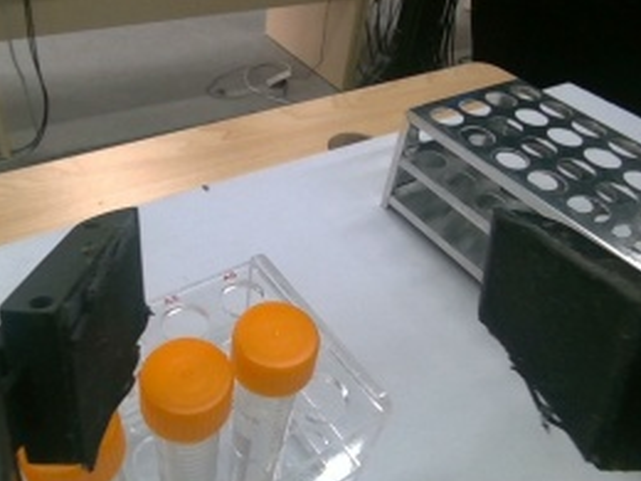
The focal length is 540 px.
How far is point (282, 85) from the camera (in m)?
1.954
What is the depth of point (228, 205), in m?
0.350
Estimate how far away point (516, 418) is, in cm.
25.0
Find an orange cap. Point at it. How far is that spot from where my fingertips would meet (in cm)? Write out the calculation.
Where the fingertips would meet: at (306, 246), depth ≈ 11.2 cm
Orange cap: at (274, 346), depth ≈ 12.3 cm
Forward = object depth - fingertip depth = 12.3 - 11.2 = 1.1 cm
Right of the fingertips ≈ -0.6 cm
Down from the fingertips ≈ 2.3 cm
Straight-line distance = √(forward² + right² + down²) = √(1.1² + (-0.6)² + 2.3²) = 2.6 cm
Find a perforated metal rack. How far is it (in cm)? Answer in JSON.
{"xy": [499, 146], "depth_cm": 28.6}
